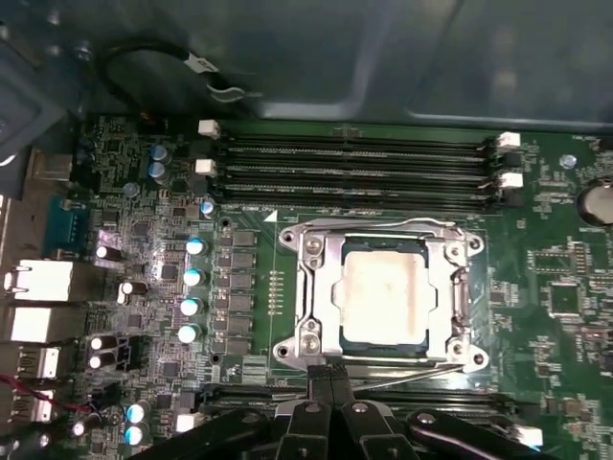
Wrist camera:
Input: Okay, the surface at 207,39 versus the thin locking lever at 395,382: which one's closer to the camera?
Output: The surface at 207,39.
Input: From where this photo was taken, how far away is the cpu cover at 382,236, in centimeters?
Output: About 18.6 centimeters.
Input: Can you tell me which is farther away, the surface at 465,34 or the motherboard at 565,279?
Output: The motherboard at 565,279.
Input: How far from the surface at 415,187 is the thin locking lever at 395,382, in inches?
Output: About 3.8 inches.
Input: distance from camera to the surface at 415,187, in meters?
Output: About 0.194 meters.
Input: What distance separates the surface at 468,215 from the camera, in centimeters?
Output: About 19.4 centimeters.
